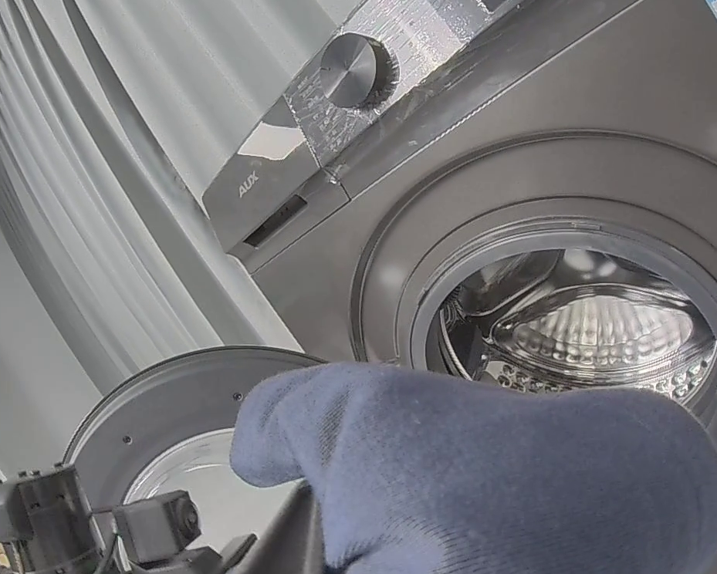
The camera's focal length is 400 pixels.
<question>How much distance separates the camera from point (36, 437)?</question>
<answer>279.7 centimeters</answer>
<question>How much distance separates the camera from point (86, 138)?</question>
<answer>126.5 centimeters</answer>
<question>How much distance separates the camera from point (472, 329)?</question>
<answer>71.0 centimeters</answer>
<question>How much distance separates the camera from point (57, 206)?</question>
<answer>170.4 centimeters</answer>
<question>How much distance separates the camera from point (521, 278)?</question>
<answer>63.7 centimeters</answer>
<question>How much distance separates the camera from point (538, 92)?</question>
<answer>23.8 centimeters</answer>
